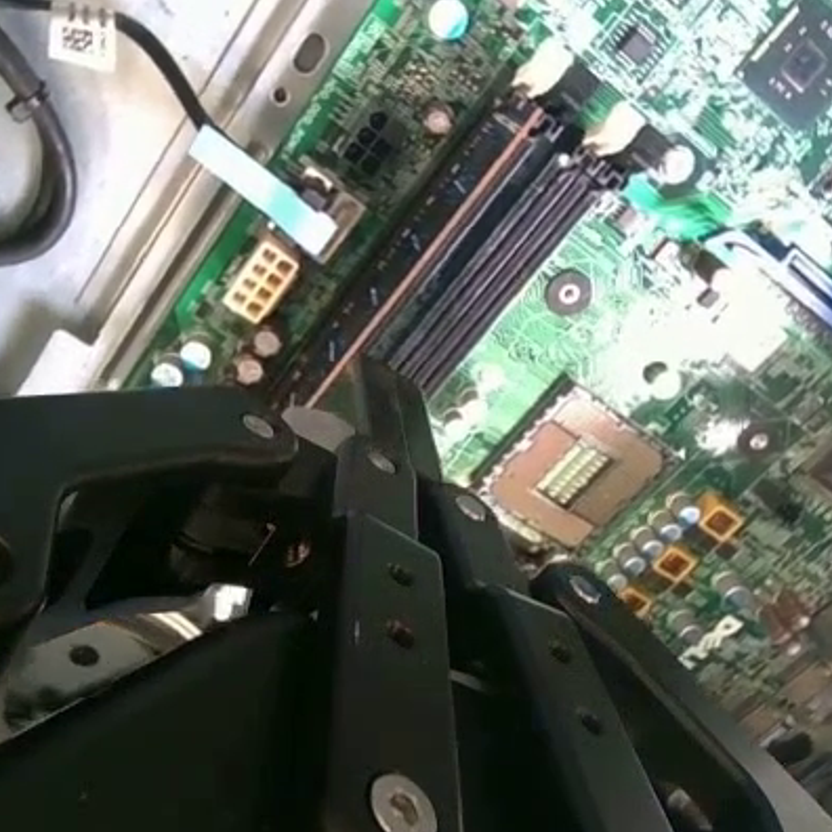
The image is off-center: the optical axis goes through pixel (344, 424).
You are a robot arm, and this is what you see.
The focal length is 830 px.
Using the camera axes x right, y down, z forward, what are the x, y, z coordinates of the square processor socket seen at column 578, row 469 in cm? [6.7, 1.2, 23.7]
